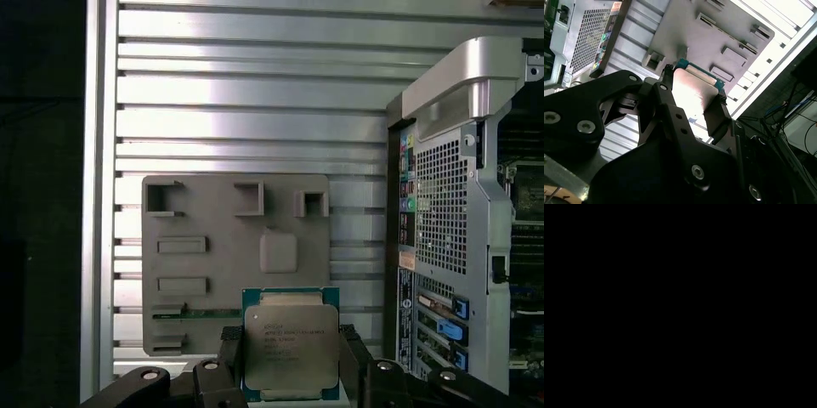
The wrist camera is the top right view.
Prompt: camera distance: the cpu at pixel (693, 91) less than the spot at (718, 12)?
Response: yes

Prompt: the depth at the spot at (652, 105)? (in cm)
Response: 10.1 cm

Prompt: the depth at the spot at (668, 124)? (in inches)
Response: 3.1 in

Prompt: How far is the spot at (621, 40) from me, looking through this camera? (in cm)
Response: 37.4 cm

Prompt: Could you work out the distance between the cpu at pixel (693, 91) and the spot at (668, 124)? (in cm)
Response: 7.4 cm

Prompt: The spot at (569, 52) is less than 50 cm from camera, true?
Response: yes

